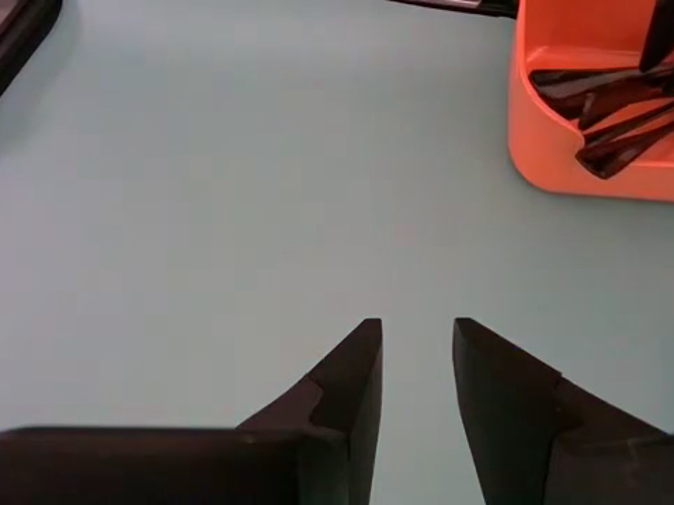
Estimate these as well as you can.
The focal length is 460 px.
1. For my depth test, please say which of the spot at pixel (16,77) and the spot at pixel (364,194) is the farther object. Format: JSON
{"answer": "spot at pixel (16,77)"}
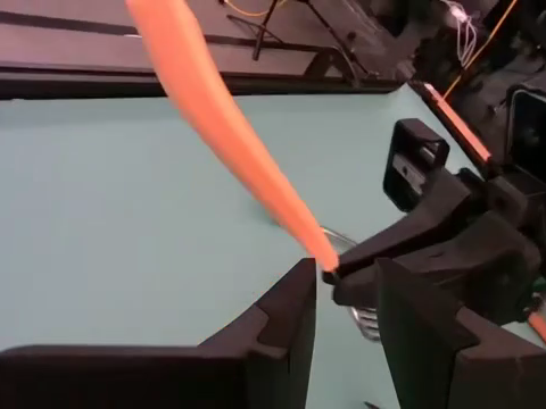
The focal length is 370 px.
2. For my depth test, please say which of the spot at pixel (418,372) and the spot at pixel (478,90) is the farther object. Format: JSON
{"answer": "spot at pixel (478,90)"}
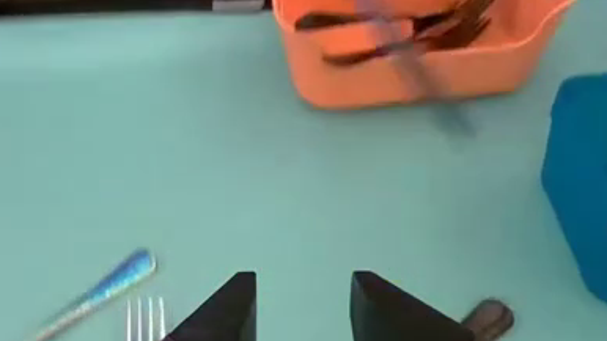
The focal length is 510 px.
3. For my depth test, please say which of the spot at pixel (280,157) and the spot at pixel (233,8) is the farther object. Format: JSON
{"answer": "spot at pixel (233,8)"}
